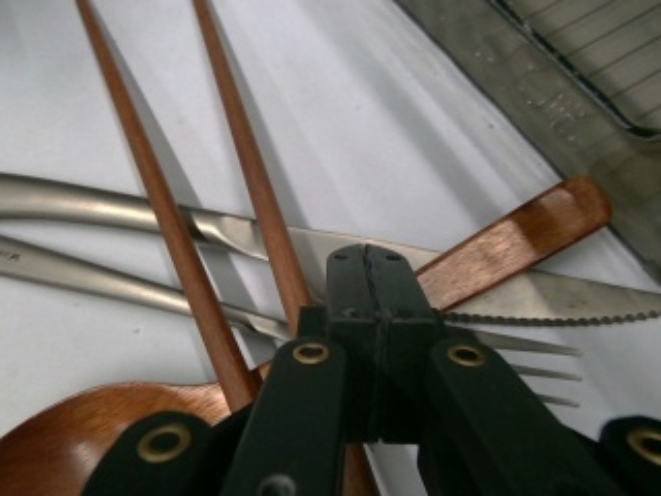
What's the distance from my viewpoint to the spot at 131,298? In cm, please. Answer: 12.8
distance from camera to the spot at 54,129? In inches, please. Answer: 6.2
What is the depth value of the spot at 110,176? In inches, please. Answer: 5.8
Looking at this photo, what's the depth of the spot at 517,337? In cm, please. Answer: 11.9
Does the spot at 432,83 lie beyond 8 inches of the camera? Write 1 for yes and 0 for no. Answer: 0
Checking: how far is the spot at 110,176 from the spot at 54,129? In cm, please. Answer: 3.3
